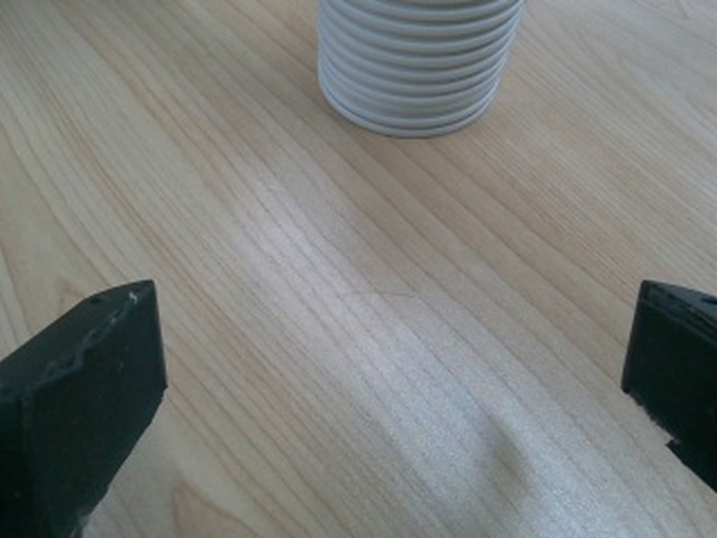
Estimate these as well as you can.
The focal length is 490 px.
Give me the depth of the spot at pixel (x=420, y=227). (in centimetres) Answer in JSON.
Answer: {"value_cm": 16.4}
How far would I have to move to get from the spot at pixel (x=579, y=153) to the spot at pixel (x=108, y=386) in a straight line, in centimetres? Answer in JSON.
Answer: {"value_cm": 17.5}
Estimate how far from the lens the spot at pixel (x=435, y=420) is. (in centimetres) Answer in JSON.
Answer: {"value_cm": 13.3}
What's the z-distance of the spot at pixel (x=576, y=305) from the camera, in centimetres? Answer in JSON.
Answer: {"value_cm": 15.1}
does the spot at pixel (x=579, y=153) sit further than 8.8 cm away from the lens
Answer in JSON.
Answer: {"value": true}
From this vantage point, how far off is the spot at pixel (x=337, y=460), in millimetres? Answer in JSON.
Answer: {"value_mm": 126}
